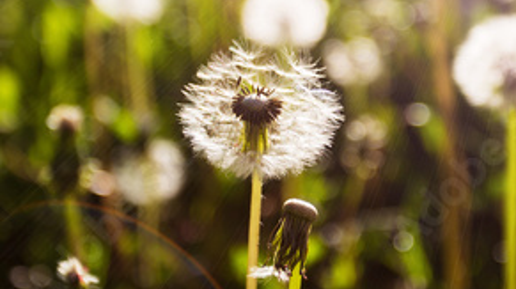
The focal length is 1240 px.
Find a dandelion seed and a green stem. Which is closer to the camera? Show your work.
Dandelion seed: pixel (259, 114), depth ≈ 35.2 cm
Green stem: pixel (515, 259), depth ≈ 46.0 cm
Depths: 35.2 < 46.0
Answer: dandelion seed
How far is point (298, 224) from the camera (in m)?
0.344
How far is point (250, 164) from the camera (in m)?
0.358
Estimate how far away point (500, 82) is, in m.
0.497
